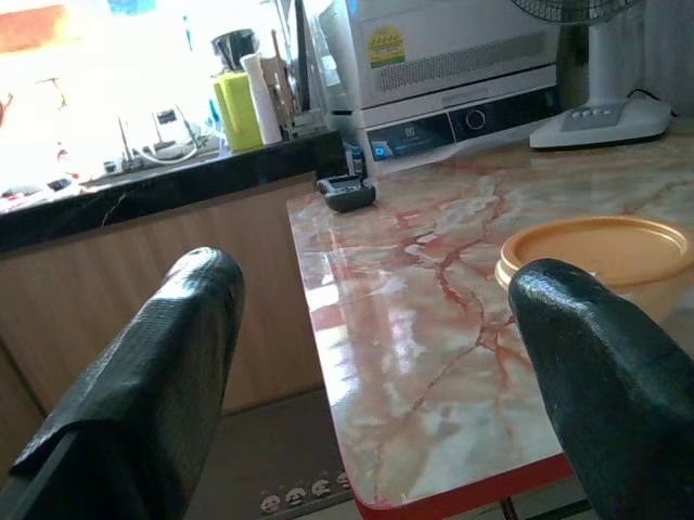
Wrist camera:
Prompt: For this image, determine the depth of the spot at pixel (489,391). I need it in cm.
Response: 26.8 cm

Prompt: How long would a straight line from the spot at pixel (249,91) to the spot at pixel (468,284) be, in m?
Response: 0.848 m

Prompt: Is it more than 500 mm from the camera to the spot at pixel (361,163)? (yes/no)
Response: yes

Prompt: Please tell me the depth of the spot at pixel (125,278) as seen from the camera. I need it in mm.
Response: 1103 mm

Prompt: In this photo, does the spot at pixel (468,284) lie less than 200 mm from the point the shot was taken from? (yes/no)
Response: no

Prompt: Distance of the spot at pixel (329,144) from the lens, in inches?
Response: 41.7 in

